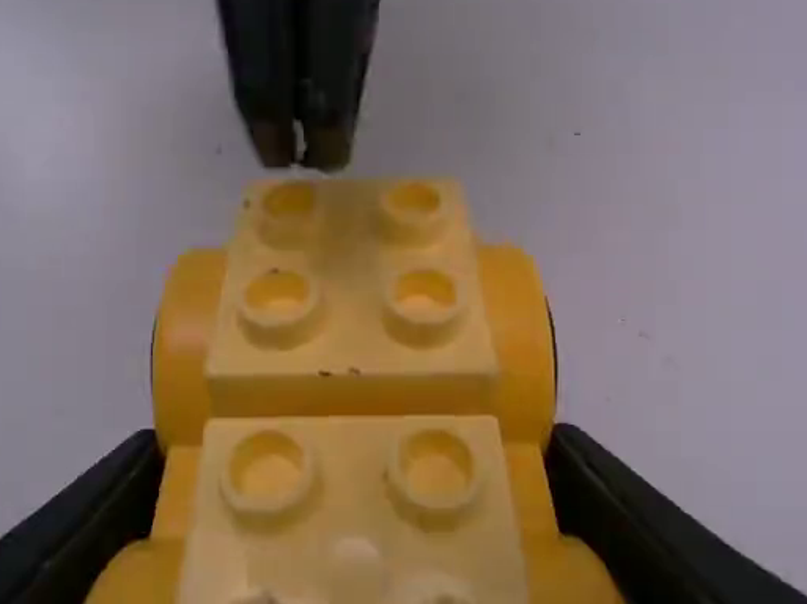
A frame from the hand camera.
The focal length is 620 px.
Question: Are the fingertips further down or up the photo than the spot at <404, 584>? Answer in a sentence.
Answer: The fingertips are further up in the photo.

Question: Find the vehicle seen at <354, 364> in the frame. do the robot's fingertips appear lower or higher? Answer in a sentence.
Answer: The robot's fingertips are lower in the frame.

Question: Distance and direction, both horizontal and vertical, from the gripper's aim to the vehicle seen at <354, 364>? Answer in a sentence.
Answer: Before approaching the vehicle seen at <354, 364>, the arm must first move 0.00 meters to the left and 0.03 meters up.

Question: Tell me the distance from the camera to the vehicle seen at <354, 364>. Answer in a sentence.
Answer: The distance from the camera to the vehicle seen at <354, 364> comes out to 0.07 meters.

